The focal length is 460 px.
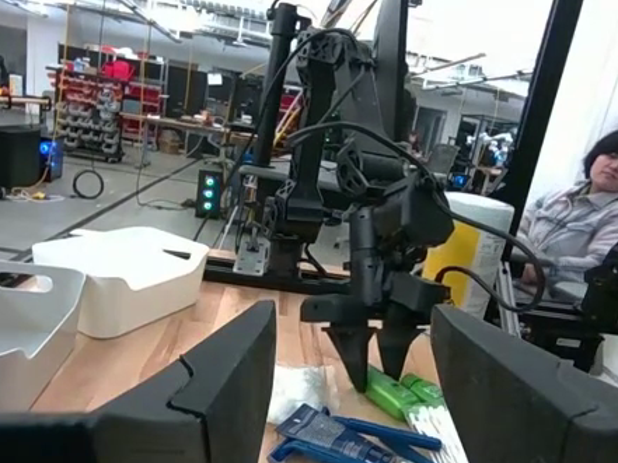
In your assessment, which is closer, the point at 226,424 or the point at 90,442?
the point at 90,442

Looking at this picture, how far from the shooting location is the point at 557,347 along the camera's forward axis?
85.6 cm

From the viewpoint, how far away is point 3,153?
3096 mm

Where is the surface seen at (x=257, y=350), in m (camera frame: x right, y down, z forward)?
(-0.010, 0.022, 0.084)

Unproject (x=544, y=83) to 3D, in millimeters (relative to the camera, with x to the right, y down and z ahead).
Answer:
(333, -210, 638)

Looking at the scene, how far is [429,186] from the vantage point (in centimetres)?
43.2

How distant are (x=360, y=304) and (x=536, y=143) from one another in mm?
412

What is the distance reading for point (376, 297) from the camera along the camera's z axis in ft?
1.510

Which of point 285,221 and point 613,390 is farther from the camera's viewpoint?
point 285,221

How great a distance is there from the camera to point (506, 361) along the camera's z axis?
0.073 metres

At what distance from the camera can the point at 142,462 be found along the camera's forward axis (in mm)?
42

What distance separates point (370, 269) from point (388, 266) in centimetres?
1.9

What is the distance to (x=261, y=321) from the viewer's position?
9.3cm

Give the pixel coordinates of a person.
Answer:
[590,210]

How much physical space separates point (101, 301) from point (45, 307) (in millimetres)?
72

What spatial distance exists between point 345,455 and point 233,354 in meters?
0.353

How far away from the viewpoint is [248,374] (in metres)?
0.078

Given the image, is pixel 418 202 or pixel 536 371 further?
pixel 418 202
